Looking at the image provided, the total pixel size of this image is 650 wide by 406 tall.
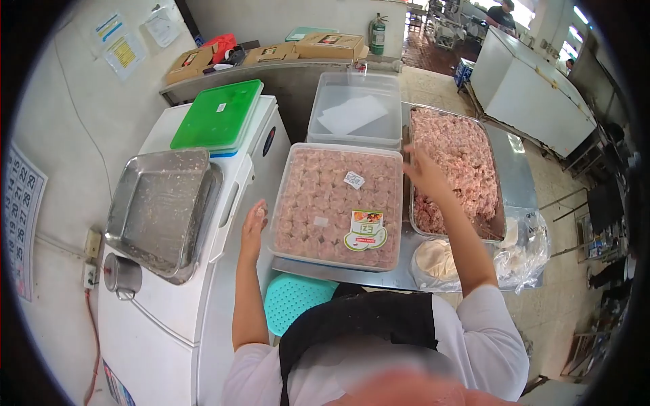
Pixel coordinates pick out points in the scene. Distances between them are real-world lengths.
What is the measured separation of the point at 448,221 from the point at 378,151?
10.21 inches

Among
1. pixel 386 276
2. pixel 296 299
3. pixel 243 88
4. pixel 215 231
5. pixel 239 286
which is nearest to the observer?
pixel 239 286

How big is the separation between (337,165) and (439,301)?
388 millimetres

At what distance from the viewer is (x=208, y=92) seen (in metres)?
0.638

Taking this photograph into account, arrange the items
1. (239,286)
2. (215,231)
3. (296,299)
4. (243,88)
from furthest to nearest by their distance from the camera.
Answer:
(296,299), (243,88), (215,231), (239,286)

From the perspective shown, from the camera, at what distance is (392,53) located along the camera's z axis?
1.747m

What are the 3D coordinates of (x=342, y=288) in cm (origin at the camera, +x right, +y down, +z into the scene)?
(7.0, 32.0, 75.3)

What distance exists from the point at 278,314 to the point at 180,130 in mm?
791

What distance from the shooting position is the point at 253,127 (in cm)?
58.3

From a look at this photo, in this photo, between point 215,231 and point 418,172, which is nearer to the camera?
point 418,172

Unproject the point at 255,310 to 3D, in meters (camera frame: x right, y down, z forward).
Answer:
(-0.143, 0.219, 0.377)

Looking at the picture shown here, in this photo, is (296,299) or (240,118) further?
(296,299)

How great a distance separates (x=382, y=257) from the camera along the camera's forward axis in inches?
16.83

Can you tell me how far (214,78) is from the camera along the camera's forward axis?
79.5 cm

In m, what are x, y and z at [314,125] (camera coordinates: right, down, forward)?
(-0.034, -0.271, 0.669)

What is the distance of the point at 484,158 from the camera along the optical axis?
0.531 meters

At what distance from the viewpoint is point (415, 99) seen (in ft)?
5.963

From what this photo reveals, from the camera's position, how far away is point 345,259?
0.438m

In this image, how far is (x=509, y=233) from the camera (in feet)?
1.486

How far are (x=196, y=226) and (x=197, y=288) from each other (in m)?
0.157

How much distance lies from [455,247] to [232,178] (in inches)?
22.37

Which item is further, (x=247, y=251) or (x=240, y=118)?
(x=240, y=118)

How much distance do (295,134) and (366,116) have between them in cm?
62.6
